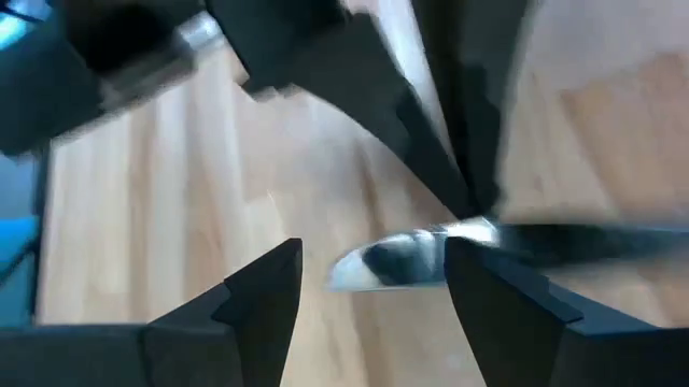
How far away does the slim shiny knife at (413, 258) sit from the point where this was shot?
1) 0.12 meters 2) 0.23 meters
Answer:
1
